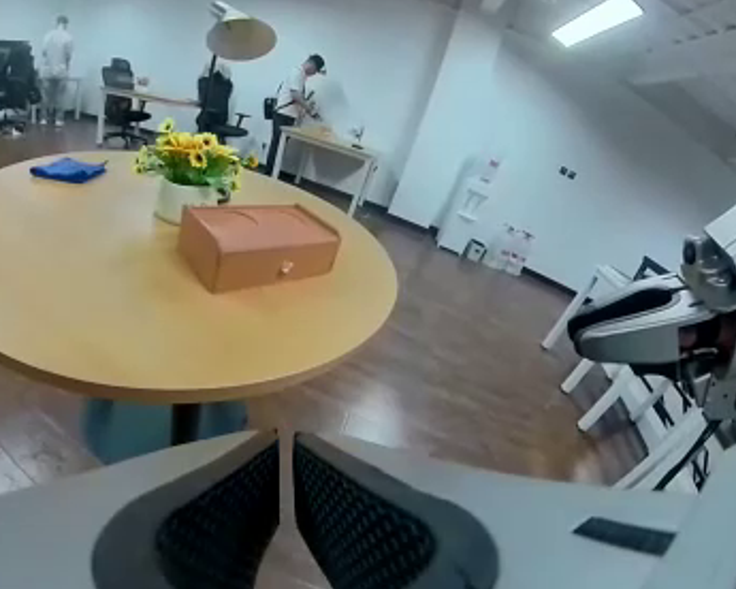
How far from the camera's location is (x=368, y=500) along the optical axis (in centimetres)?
7.3

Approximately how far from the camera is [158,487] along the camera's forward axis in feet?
0.194

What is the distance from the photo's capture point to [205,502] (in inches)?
2.47

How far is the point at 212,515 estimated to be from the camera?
6.5 centimetres

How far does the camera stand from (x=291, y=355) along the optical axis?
0.463 metres

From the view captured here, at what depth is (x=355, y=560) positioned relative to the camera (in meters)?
0.077

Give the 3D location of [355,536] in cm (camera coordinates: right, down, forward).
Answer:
(-0.1, 6.5, 7.7)

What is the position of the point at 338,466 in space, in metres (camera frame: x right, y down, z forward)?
(-0.007, 0.047, 0.083)

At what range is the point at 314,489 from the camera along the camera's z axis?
0.094 metres

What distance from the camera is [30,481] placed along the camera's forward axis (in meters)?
0.592

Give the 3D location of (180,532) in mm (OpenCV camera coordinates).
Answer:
(-37, 52, 53)

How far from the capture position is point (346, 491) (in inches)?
3.12
